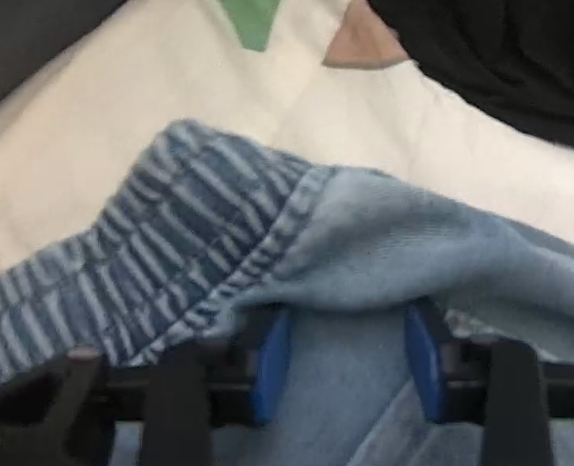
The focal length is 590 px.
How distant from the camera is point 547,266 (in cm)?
13.9

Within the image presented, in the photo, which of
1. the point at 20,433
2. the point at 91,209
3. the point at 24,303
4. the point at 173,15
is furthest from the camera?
the point at 173,15

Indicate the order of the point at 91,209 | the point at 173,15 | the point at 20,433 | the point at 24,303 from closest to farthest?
the point at 20,433 → the point at 24,303 → the point at 91,209 → the point at 173,15

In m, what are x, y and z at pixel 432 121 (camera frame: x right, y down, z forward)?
(0.061, -0.047, 0.239)

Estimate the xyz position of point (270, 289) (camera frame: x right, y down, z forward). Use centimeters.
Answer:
(-0.4, 1.4, 14.0)

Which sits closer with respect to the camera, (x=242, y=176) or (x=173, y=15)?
(x=242, y=176)

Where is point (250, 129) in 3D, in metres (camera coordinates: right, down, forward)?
(-0.015, -0.043, 0.238)

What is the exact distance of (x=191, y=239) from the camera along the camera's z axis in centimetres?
14.3

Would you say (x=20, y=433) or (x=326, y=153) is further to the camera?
(x=326, y=153)

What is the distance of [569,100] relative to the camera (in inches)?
9.29

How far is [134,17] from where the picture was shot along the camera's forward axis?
10.28 inches

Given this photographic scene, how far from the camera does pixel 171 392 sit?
0.09 meters

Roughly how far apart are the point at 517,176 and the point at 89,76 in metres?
0.20

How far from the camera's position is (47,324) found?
14.0 centimetres

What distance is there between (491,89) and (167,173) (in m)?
0.16

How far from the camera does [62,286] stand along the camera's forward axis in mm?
144

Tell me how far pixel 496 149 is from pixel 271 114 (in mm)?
97

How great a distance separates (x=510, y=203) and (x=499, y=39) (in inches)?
2.96

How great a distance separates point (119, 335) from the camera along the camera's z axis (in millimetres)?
139

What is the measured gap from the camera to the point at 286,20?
25.5 centimetres

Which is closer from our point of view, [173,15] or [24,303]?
[24,303]

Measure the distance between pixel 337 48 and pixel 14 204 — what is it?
0.15 meters

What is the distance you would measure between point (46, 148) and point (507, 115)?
0.663ft
